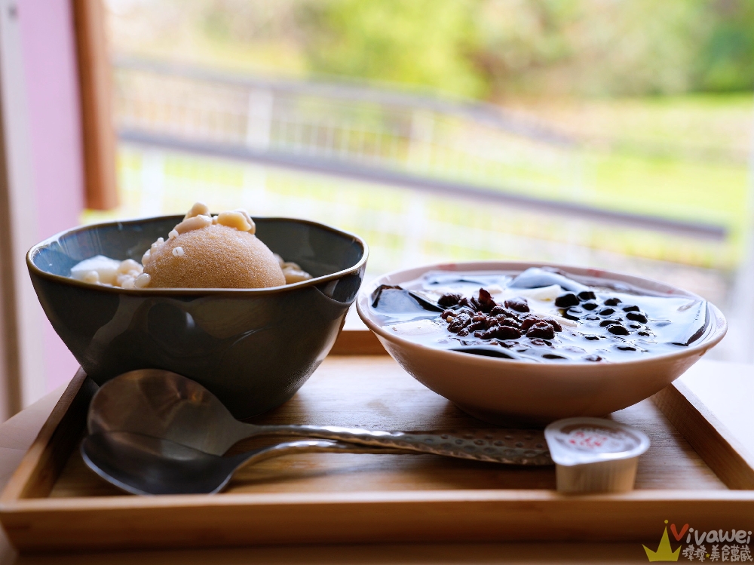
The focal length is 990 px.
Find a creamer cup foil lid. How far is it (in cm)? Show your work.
Pixel: (593, 440)
Edge pixels: (545, 438), (648, 442)
Apparent span = √((648 − 545)² + (442 − 438)²) = 103 px
Real span ≈ 4.0 cm
Distance from the camera = focal length × real span ÷ apparent span = 990 × 4.0 ÷ 103 = 38.4 cm
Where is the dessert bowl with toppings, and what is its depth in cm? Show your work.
Pixel: (537, 337)
Edge pixels: (363, 319), (715, 343)
Apparent span = √((715 − 363)² + (343 − 319)²) = 353 px
Real span ≈ 15.5 cm
Distance from the camera = focal length × real span ÷ apparent span = 990 × 15.5 ÷ 353 = 43.5 cm
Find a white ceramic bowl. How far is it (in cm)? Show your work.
Pixel: (528, 379)
Edge pixels: (384, 345), (685, 370)
Apparent span = √((685 − 384)² + (370 − 345)²) = 302 px
Real span ≈ 12.5 cm
Distance from the camera = focal length × real span ÷ apparent span = 990 × 12.5 ÷ 302 = 41.0 cm
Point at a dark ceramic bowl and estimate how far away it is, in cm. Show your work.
Pixel: (204, 318)
Edge pixels: (41, 303), (343, 318)
Apparent span = √((343 − 41)² + (318 − 303)²) = 302 px
Real span ≈ 12.8 cm
Distance from the camera = focal length × real span ÷ apparent span = 990 × 12.8 ÷ 302 = 42.0 cm
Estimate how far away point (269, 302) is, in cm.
40.8
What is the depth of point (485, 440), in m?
0.414
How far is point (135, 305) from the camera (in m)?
0.401
